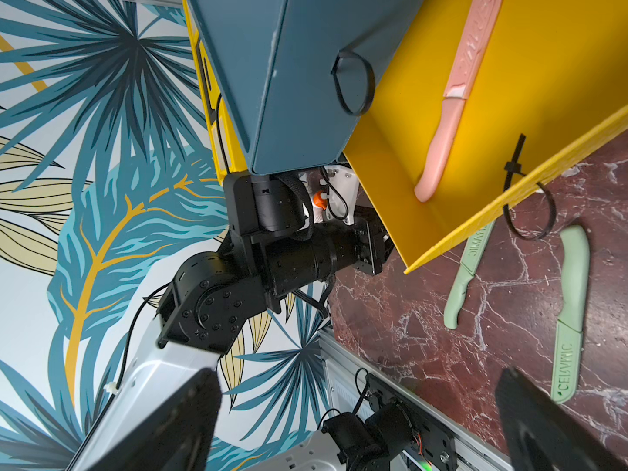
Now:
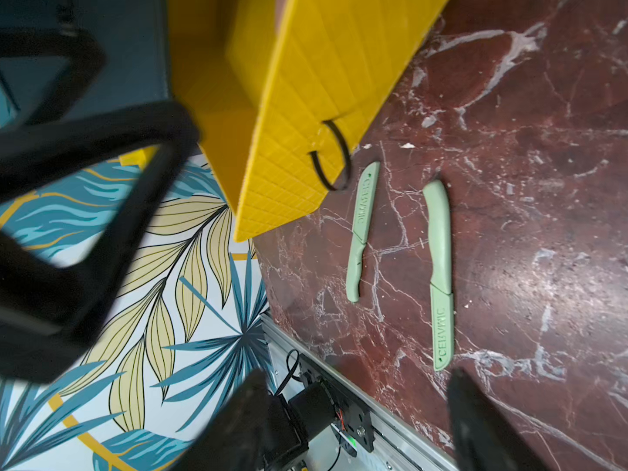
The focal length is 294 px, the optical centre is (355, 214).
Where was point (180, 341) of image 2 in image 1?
[248, 351]
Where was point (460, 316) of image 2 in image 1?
[590, 354]
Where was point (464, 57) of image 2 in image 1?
hidden
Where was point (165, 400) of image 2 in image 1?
[233, 408]
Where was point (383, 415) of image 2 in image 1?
[471, 443]
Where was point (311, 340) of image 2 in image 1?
[383, 361]
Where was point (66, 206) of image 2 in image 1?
[166, 220]
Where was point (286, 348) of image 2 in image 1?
[348, 366]
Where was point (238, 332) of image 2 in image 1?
[298, 346]
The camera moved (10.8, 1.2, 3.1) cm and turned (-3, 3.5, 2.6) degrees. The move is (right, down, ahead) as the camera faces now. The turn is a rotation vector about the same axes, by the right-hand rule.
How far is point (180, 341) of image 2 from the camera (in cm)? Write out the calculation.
Same point in image 1: (248, 351)
Lens distortion: small, but non-square pixels can throw off triangulation
Estimated depth ≈ 62.9 cm
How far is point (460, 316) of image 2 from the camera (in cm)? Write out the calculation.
Same point in image 1: (590, 354)
Lens distortion: small, but non-square pixels can throw off triangulation
Estimated depth ≈ 24.7 cm
